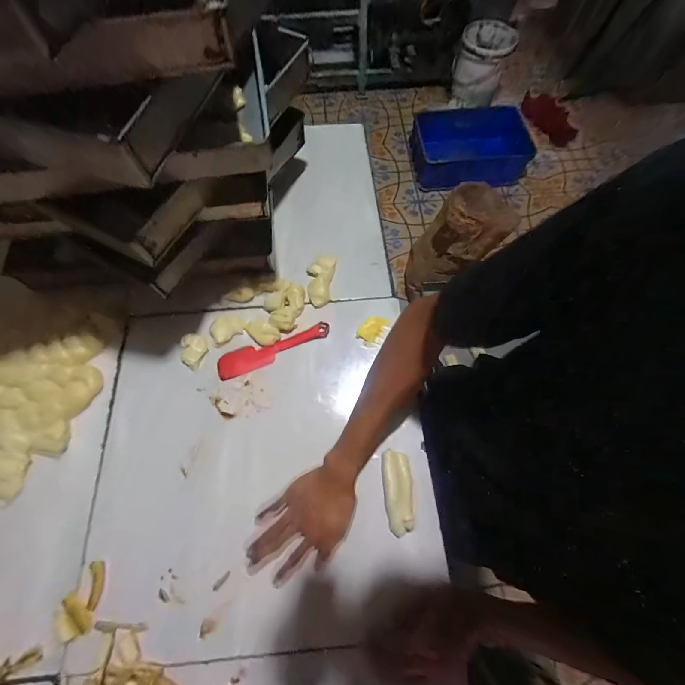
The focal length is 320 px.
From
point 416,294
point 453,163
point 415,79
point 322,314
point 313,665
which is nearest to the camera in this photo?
point 313,665

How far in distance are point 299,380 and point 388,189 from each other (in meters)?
1.671

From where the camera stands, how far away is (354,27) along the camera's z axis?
82.85 inches

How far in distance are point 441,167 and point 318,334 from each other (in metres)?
1.813

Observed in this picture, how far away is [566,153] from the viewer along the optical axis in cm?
186.5

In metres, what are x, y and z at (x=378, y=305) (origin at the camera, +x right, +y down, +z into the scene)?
(0.067, -0.068, 0.585)

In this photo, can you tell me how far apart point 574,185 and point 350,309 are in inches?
81.11

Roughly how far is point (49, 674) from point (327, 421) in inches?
17.77

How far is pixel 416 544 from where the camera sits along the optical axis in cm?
43.2

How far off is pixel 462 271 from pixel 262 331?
3.383ft

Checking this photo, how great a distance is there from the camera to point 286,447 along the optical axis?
47.6 cm

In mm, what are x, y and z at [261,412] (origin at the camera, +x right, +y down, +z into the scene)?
(-128, 111, 504)

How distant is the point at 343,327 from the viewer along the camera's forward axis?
56.4 cm

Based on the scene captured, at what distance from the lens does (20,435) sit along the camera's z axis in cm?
47.6

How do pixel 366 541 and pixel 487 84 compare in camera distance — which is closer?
pixel 366 541

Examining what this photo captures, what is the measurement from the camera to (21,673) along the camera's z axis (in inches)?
15.11

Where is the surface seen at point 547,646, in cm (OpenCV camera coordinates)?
(23.2, 34.5, 36.1)

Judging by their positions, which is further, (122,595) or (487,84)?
(487,84)

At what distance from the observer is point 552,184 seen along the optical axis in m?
1.806

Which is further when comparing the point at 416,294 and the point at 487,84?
the point at 487,84

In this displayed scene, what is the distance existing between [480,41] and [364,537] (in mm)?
2420

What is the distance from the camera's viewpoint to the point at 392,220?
1.735m

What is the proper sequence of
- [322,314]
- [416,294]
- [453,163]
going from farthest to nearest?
[453,163]
[416,294]
[322,314]
